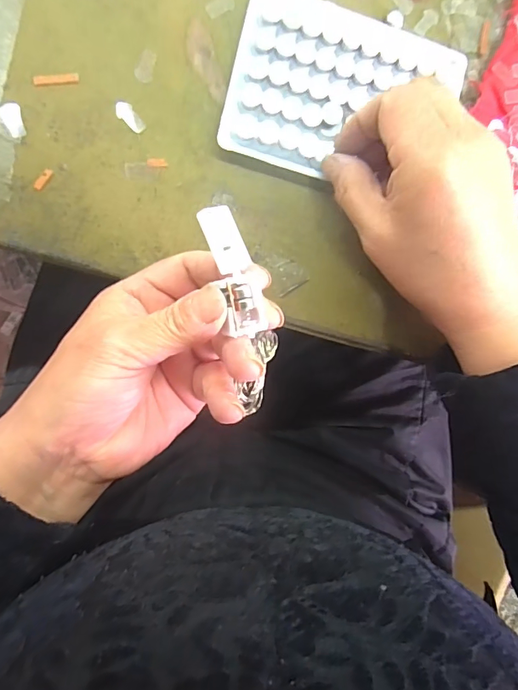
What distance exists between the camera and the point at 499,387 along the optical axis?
199 mm

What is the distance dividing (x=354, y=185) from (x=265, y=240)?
0.184 feet

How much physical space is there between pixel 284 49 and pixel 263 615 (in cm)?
27.0

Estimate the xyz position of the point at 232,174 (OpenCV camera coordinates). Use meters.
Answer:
(-0.015, -0.096, 0.240)

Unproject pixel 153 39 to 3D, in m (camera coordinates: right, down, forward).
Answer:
(-0.057, -0.165, 0.230)

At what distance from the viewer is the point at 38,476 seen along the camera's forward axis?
0.19m

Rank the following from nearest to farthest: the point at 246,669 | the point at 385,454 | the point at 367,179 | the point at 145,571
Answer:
the point at 246,669 < the point at 145,571 < the point at 367,179 < the point at 385,454

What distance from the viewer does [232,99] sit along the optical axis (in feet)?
0.75

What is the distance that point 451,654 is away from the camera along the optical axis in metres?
0.14

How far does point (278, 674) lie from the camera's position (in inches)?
5.16

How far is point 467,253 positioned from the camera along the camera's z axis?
18.7 cm

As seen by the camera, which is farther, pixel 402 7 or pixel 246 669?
pixel 402 7

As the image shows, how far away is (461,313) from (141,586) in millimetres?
173

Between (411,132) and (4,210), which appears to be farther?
(4,210)

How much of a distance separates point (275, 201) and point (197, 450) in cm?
19.0

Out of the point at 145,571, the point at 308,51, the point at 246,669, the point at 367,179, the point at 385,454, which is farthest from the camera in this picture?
the point at 385,454

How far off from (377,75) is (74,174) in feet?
0.58

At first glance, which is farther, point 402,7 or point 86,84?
point 402,7

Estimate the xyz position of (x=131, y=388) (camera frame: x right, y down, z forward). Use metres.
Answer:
(-0.055, 0.019, 0.185)

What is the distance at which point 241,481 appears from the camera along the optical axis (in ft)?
1.06

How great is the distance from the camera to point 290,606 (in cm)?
14.7

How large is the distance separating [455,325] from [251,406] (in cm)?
10.8

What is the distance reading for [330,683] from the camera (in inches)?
5.16
